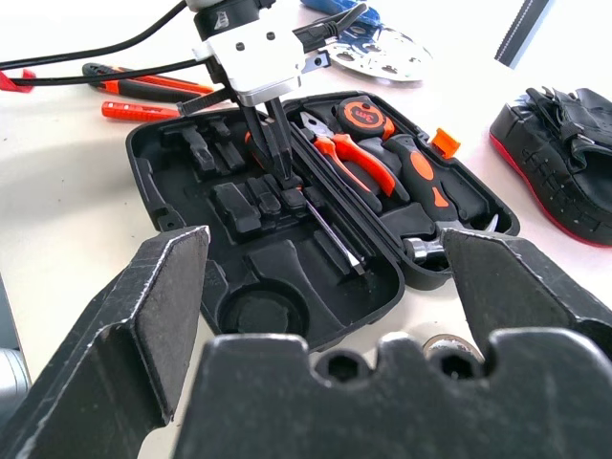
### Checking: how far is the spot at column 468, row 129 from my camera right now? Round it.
51 centimetres

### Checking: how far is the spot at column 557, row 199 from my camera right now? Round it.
41 centimetres

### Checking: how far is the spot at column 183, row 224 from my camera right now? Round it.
27 centimetres

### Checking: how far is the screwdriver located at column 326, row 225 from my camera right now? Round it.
30 centimetres

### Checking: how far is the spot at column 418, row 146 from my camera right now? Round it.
38 centimetres

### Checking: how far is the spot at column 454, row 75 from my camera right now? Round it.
62 centimetres

